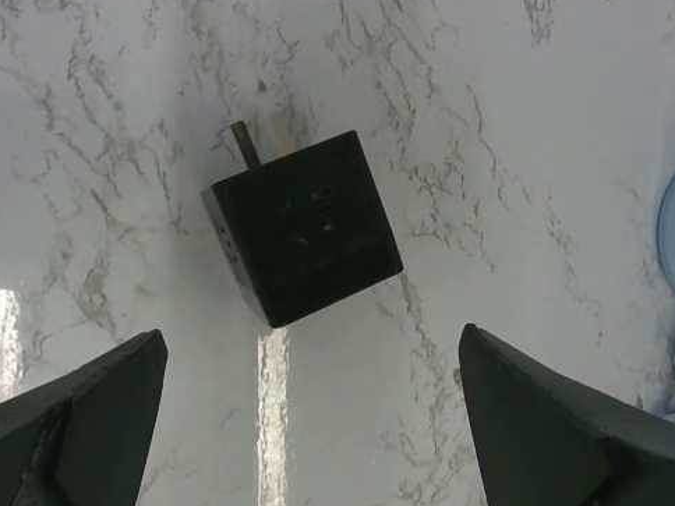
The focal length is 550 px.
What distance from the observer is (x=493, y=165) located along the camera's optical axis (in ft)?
0.962

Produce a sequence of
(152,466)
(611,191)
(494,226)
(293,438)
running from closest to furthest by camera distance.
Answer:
(152,466), (293,438), (494,226), (611,191)

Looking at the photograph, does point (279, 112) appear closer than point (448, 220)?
Yes

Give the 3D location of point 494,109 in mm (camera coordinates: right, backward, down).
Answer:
(82, -292, -75)

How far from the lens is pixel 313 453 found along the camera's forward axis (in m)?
0.271

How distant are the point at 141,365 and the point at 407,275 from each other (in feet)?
0.574

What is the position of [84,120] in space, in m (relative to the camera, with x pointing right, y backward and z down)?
(-0.108, -0.231, -0.057)

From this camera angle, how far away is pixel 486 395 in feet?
0.404

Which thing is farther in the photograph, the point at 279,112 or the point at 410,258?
the point at 410,258

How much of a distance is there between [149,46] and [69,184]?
0.070 m

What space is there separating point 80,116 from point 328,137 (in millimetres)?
111

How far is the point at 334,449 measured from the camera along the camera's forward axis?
27.5cm

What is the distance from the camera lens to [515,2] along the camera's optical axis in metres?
0.292

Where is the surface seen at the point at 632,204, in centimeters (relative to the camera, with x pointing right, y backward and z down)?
(17.1, -32.3, -2.8)

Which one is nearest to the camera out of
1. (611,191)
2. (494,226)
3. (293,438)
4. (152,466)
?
(152,466)

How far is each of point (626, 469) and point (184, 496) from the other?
0.234 metres

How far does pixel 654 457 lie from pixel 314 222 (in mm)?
151

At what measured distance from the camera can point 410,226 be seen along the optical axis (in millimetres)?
281

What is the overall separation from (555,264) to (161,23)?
0.237 m

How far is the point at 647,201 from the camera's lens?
0.327m

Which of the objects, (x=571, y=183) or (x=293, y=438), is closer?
(x=293, y=438)

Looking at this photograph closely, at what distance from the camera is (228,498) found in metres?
0.259

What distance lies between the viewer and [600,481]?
72mm
